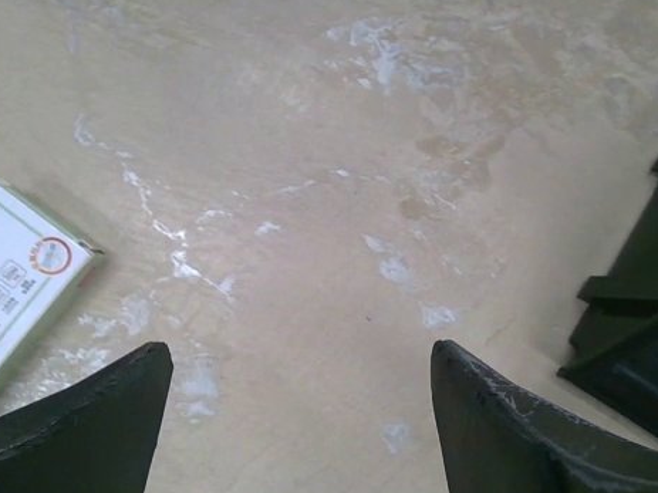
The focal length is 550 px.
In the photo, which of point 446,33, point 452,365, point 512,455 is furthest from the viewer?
point 446,33

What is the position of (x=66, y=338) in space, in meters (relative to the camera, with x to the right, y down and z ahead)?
(-0.135, 0.048, 0.282)

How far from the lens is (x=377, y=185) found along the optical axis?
0.309m

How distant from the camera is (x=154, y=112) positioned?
29.5 centimetres

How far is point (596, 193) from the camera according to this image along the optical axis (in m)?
0.327

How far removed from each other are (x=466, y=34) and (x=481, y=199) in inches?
3.80

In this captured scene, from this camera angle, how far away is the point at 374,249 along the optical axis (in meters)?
0.307

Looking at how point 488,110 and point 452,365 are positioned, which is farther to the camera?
point 488,110

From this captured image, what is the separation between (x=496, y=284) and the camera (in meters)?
0.315

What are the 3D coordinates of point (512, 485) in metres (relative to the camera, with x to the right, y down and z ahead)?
(0.028, 0.037, 0.084)

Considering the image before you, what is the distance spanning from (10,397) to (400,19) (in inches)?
11.48

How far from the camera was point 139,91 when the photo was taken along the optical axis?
0.968 feet

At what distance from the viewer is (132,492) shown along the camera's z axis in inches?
4.56

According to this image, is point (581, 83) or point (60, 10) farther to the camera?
point (581, 83)

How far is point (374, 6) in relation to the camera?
316mm

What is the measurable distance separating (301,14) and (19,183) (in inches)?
6.93

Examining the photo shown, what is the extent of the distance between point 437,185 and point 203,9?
161mm

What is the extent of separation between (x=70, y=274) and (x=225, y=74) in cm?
13.3

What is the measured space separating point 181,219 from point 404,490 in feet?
0.628

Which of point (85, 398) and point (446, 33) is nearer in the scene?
point (85, 398)

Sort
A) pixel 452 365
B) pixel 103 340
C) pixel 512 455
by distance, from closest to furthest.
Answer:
1. pixel 512 455
2. pixel 452 365
3. pixel 103 340

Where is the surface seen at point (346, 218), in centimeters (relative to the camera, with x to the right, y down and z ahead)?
(0.9, -1.5, 30.6)

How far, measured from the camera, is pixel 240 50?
0.304m
